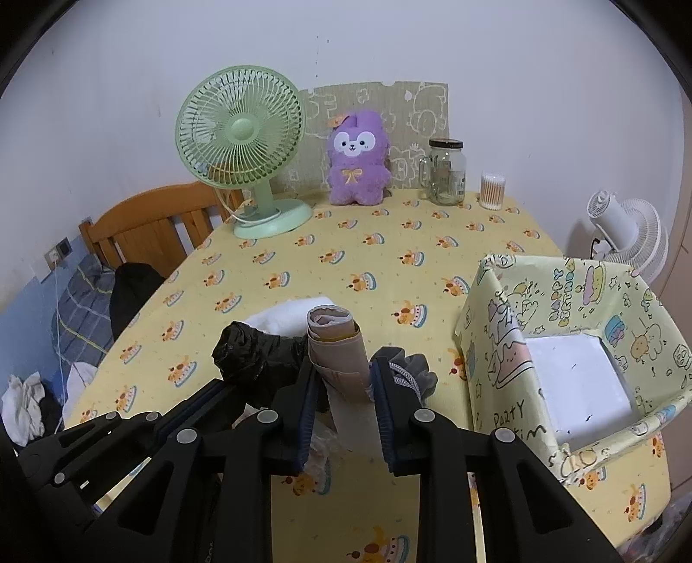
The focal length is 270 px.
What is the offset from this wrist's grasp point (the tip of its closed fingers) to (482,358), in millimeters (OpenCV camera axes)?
(92, 4, 30)

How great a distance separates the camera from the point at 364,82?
1.522 feet

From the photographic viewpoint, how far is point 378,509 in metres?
0.139

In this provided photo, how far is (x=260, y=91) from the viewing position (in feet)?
1.007

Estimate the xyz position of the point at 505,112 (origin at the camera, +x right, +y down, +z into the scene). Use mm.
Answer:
(392, -451, 439)

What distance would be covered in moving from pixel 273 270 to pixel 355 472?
30.2 cm

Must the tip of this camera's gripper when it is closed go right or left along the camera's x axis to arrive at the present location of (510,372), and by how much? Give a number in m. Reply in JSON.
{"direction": "right", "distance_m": 0.085}

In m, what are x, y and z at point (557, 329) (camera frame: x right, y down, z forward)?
(0.207, 0.030, 0.197)

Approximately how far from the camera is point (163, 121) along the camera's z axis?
1.730ft

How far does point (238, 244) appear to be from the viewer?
1.570 ft

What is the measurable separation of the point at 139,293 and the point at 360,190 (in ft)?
2.380

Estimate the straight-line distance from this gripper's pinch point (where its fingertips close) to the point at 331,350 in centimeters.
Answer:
3.2

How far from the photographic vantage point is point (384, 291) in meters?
0.318

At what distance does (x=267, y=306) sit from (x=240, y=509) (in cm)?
29.0

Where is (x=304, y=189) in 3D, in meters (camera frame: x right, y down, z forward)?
(-0.106, -0.289, 0.661)

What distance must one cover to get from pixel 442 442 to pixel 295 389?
56 millimetres

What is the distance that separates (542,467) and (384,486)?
0.136 meters

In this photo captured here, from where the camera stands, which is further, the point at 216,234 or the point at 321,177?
the point at 321,177

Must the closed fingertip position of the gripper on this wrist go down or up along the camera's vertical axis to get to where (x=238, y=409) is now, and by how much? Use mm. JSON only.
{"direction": "down", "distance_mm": 21}

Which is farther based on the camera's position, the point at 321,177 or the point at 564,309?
the point at 321,177

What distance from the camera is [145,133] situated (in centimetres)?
54.5

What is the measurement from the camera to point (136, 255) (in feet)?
2.731

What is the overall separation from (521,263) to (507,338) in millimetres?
80

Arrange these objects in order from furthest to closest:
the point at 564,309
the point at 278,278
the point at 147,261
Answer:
the point at 147,261, the point at 278,278, the point at 564,309

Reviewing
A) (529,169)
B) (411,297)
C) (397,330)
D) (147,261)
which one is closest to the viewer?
(397,330)

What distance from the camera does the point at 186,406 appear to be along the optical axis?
0.336 feet

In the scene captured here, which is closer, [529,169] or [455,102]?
[455,102]
